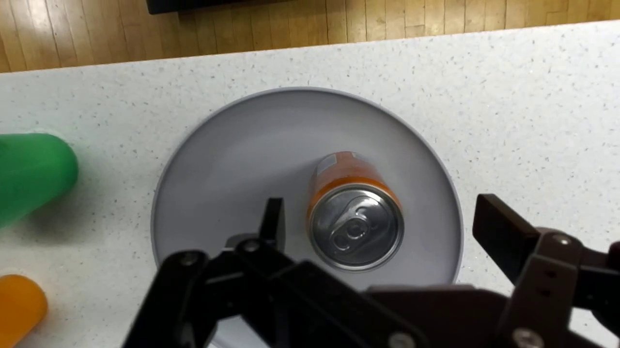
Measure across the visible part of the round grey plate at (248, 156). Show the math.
Physical size ≈ 24.2 cm
Opposite edges: (167, 166), (458, 204)
Apparent size = √((458 - 167)² + (204 - 166)²) = 293 px
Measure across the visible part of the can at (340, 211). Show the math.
Physical size ≈ 5.2 cm
Opposite edges: (307, 211), (401, 211)
Apparent size = 401 - 307 = 94 px
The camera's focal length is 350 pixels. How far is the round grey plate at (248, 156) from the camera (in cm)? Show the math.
Distance from the camera = focal length × physical size / apparent size = 350 × 24.2 / 293 = 28.9 cm
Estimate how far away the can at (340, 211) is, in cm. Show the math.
Distance from the camera = focal length × physical size / apparent size = 350 × 5.2 / 94 = 19.4 cm
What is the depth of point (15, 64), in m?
1.18
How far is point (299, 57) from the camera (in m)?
0.28
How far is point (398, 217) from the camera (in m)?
0.20
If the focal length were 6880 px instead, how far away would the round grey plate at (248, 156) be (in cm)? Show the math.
Distance from the camera = focal length × physical size / apparent size = 6880 × 24.2 / 293 = 568.2 cm
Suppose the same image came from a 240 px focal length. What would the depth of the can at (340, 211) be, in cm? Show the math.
Distance from the camera = focal length × physical size / apparent size = 240 × 5.2 / 94 = 13.3 cm
